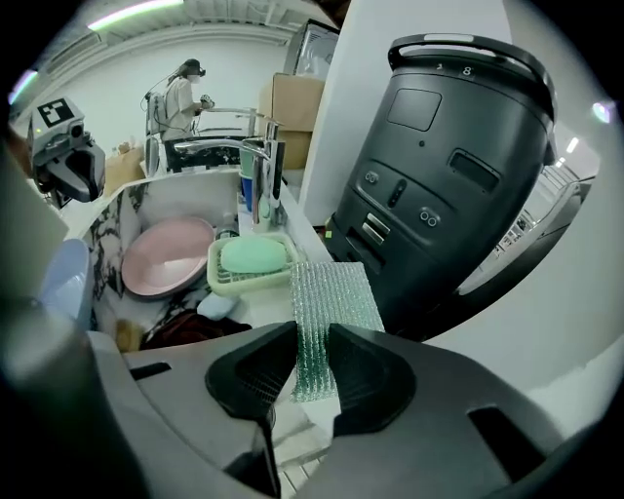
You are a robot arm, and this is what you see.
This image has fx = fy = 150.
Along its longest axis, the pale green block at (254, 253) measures 8.8 centimeters.
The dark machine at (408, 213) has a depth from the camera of 36.3 centimeters.
